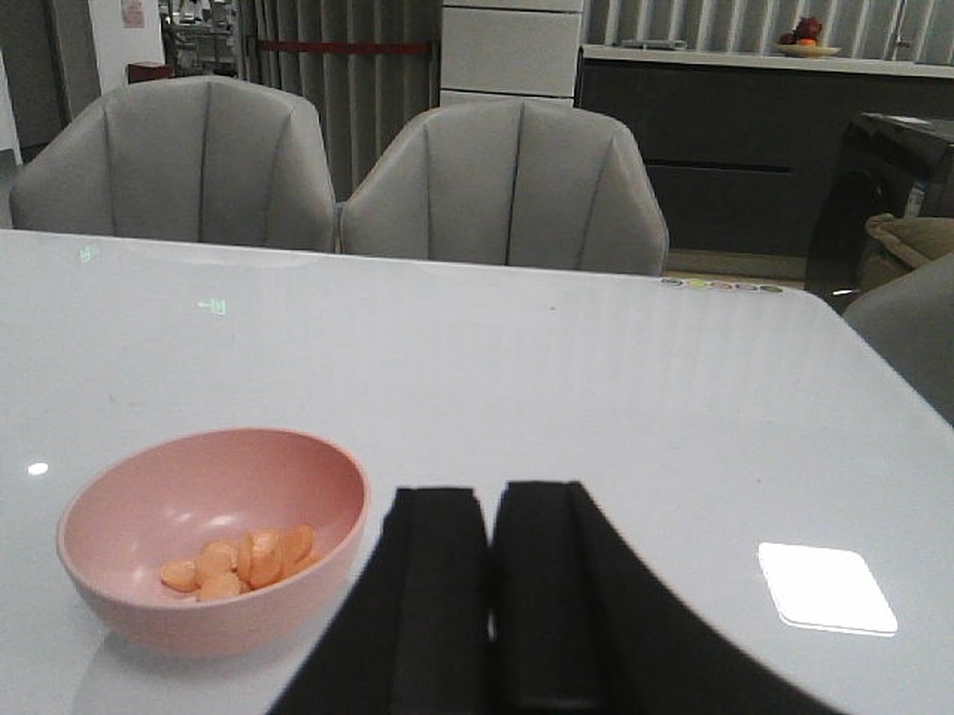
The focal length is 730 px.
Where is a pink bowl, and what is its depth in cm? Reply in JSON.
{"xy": [187, 492], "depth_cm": 39.0}
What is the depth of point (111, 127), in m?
1.134
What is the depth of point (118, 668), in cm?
33.3
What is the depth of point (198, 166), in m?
1.177
